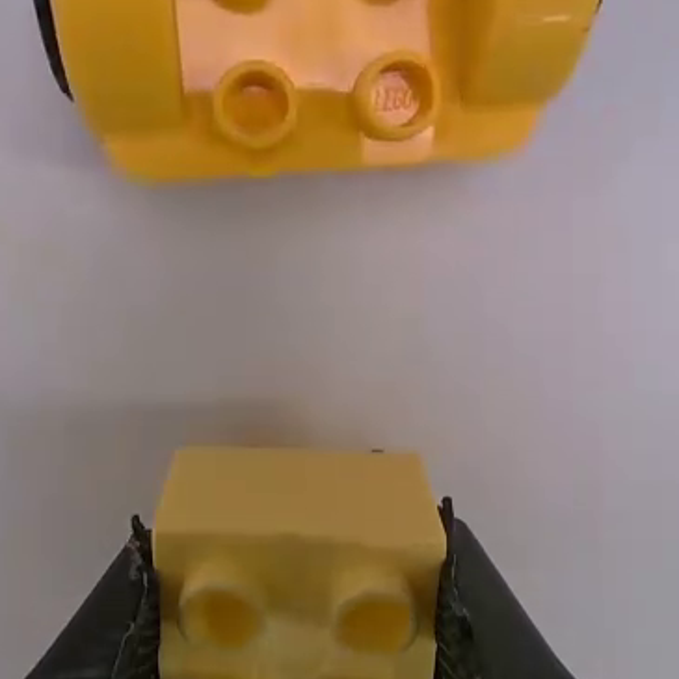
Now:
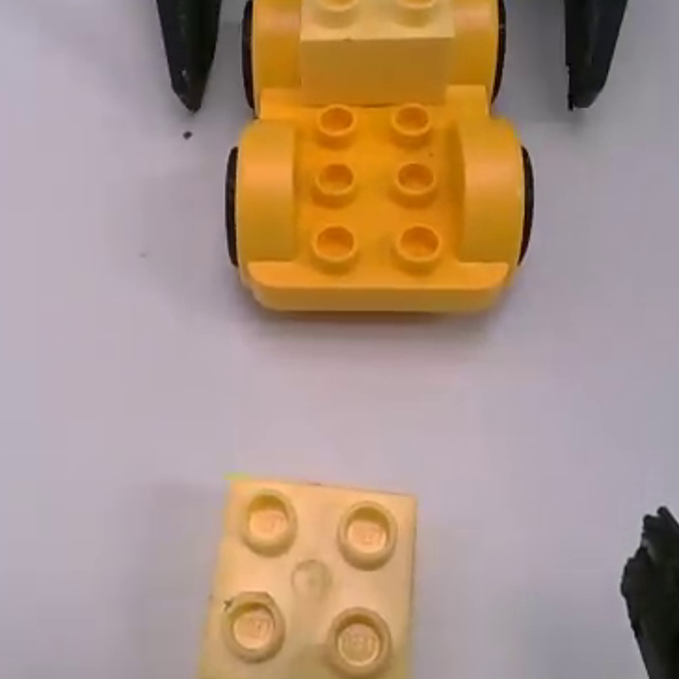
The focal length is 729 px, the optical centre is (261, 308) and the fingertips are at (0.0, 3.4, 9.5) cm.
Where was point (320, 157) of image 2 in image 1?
out of view
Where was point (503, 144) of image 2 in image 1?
out of view
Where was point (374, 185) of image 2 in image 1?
out of view
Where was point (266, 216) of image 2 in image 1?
[118, 38]
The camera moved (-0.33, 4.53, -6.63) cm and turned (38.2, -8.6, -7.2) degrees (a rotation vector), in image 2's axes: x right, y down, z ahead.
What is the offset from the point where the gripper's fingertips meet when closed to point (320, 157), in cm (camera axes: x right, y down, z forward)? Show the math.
Match in image 1: out of view, so can't triangulate
Depth by eye ≈ 15.7 cm
Right of the camera = (x - centre x) * depth / focal length = (320 - 261) * 15.7 / 729 = 1.3 cm
Down from the camera = (y - centre y) * depth / focal length = (157 - 308) * 15.7 / 729 = -3.3 cm
Offset = (right, down, depth) - fingertips = (1.3, -3.3, 15.7) - (0.0, 3.4, 9.5) = (1.3, -6.7, 6.2) cm
Between the fingers? no
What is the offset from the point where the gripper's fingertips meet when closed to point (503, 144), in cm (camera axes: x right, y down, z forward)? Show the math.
Match in image 1: out of view, so can't triangulate
Depth by eye ≈ 14.2 cm
Right of the camera = (x - centre x) * depth / focal length = (503 - 261) * 14.2 / 729 = 4.7 cm
Down from the camera = (y - centre y) * depth / focal length = (144 - 308) * 14.2 / 729 = -3.2 cm
Offset = (right, down, depth) - fingertips = (4.7, -3.2, 14.2) - (0.0, 3.4, 9.5) = (4.7, -6.6, 4.7) cm
Between the fingers? no
